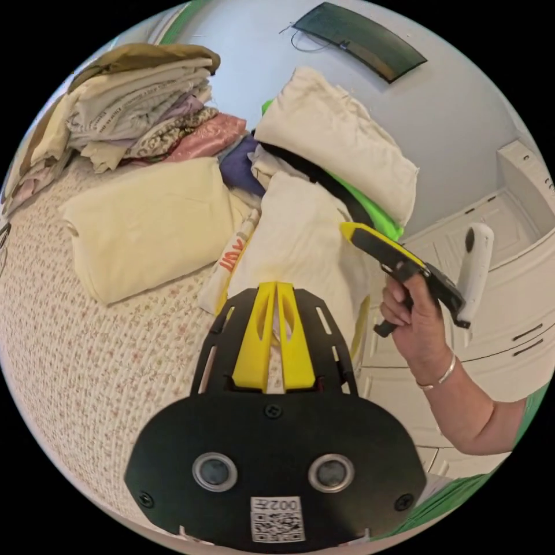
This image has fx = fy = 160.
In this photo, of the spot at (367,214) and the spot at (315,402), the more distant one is the spot at (367,214).
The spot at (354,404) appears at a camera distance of 0.046 m.
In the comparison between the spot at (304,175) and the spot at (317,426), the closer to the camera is the spot at (317,426).
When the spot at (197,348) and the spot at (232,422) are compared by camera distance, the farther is the spot at (197,348).
